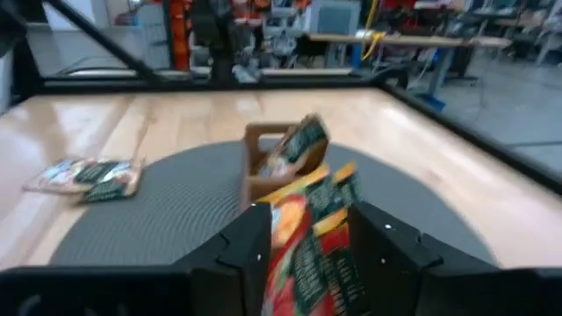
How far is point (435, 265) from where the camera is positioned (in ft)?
0.199

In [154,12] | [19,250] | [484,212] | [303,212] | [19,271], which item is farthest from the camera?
[154,12]

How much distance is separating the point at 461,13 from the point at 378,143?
2572 millimetres

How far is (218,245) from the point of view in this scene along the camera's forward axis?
69mm

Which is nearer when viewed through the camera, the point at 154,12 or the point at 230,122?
the point at 230,122

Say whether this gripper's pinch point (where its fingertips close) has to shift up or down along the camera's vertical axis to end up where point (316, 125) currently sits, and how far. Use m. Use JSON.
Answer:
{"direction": "up", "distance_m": 0.049}

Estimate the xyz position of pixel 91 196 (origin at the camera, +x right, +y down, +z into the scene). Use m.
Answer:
(-0.198, 0.038, 0.291)

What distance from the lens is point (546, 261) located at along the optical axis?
0.235m

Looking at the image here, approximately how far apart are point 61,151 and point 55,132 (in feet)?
0.227

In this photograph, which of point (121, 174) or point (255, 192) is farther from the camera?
point (121, 174)

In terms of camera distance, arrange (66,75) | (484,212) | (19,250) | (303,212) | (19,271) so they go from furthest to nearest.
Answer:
1. (66,75)
2. (484,212)
3. (19,250)
4. (303,212)
5. (19,271)

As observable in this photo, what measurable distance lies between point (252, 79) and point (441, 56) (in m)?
2.297

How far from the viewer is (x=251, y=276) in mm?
72

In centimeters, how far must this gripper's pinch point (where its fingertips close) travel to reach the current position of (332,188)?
11.0

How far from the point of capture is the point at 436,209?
11.36 inches

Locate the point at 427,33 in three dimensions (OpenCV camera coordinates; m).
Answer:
(1.050, -0.929, 2.111)

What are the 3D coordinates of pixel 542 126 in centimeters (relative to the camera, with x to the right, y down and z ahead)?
(210.2, -26.6, 232.9)

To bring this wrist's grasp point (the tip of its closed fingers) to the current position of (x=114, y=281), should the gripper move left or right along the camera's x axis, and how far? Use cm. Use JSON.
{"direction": "left", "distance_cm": 3.2}

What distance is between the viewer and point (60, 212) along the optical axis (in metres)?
0.272

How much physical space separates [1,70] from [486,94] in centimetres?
365.3

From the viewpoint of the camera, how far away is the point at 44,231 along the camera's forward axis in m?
0.250

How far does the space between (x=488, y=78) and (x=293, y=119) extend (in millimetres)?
3956

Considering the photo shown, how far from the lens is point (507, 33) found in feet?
10.385

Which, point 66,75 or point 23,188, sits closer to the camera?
point 23,188

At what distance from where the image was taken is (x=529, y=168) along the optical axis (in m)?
0.350

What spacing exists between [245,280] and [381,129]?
1.426ft

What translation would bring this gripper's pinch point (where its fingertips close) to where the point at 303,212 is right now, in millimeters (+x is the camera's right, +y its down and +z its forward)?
(2, 19, 92)
